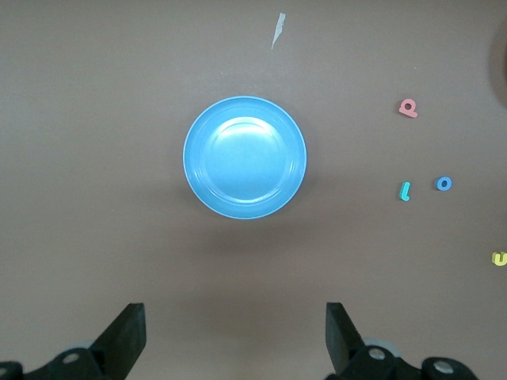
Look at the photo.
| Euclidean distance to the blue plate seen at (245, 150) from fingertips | 37 cm. |
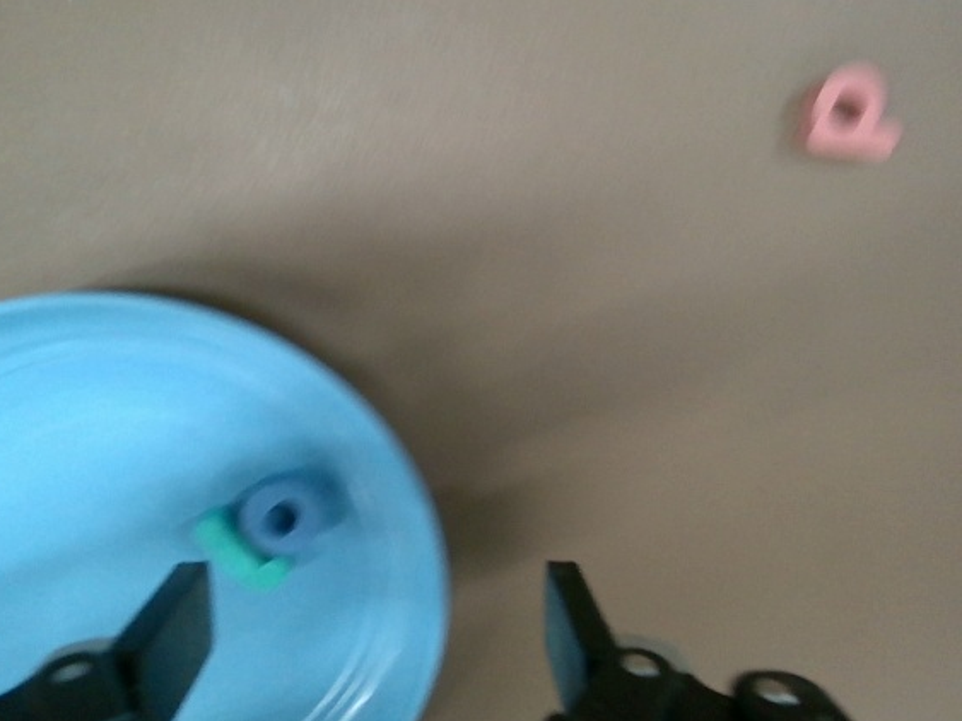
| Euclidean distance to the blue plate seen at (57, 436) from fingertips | 11 cm. |
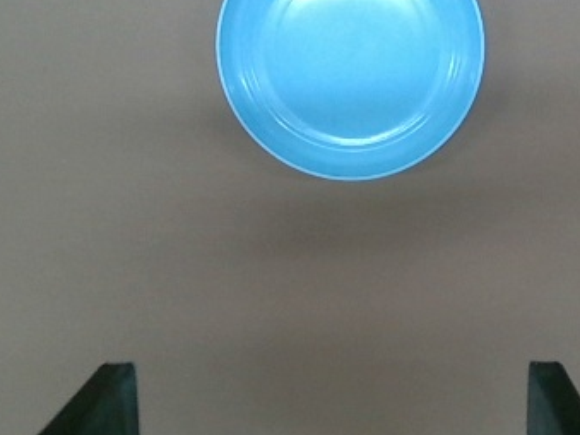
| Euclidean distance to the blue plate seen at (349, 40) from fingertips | 37 cm. |
